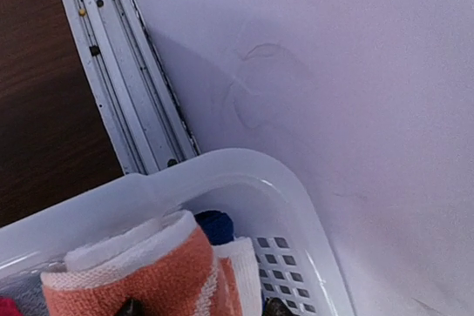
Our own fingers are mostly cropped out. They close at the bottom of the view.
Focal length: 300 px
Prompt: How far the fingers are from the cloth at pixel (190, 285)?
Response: 0.012 metres.

